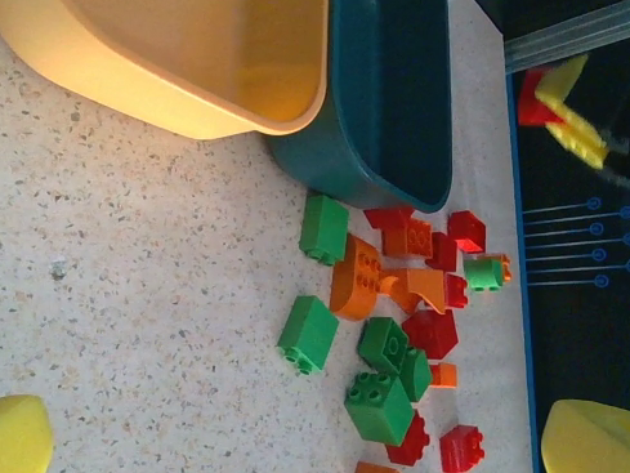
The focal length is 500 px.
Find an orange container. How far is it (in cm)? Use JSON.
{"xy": [192, 31], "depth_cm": 28.3}
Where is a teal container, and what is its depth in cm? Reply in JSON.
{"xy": [375, 150], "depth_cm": 42.1}
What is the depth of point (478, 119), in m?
0.641
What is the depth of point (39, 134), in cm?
21.6
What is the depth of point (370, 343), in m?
0.373
